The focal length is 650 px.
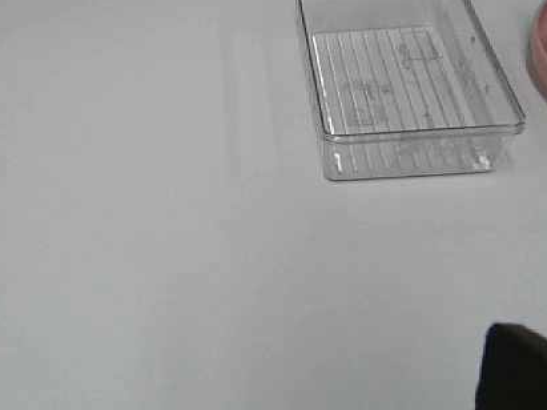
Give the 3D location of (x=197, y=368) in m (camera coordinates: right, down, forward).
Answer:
(-0.044, 0.095, 0.380)

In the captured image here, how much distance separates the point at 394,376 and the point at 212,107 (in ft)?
0.833

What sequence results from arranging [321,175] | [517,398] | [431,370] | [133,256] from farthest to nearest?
1. [321,175]
2. [133,256]
3. [431,370]
4. [517,398]

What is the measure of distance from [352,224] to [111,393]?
0.628ft

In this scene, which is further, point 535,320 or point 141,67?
point 141,67

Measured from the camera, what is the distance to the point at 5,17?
1.951 feet

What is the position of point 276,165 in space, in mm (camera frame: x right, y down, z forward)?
(2, -29, 484)

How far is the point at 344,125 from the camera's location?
51.2 cm

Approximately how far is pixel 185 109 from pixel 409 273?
217mm

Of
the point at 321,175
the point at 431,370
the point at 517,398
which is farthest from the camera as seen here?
the point at 321,175

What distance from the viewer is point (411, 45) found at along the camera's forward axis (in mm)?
576

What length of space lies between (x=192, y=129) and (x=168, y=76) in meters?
0.068

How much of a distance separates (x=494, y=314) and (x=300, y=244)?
0.407 ft

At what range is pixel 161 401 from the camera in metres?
0.366

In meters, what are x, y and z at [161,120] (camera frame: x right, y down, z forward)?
(-0.088, -0.067, 0.512)

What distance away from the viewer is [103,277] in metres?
0.417

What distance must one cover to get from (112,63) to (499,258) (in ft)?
1.127

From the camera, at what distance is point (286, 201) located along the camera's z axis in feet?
1.516

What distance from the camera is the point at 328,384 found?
0.376m

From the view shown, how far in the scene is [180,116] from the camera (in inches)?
20.29

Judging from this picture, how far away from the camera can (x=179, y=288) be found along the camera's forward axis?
414mm

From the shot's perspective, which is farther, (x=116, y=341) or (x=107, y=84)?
(x=107, y=84)

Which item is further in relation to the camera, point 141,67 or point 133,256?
point 141,67
